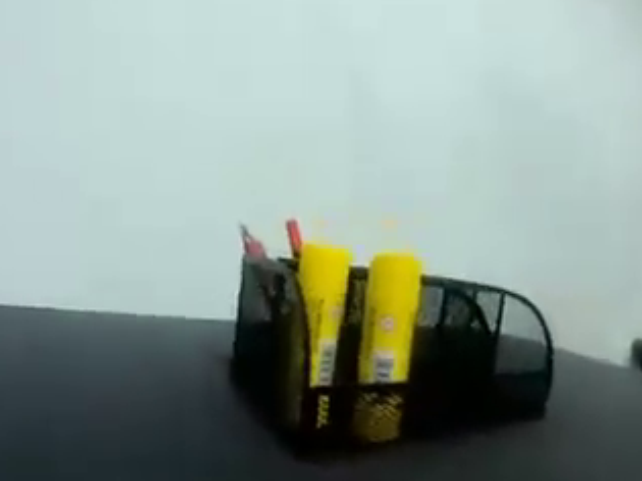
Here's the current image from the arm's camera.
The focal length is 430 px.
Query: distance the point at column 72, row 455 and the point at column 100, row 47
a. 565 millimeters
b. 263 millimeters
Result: a
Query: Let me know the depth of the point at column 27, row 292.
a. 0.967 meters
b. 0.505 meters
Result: b
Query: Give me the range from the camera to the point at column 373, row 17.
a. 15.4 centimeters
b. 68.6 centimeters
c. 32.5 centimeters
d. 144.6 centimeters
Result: b
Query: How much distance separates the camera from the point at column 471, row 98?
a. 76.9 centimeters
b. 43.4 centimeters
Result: a
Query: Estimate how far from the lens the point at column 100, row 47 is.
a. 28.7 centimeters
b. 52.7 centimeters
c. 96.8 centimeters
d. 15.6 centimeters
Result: b
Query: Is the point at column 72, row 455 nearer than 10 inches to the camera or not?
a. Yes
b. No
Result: a
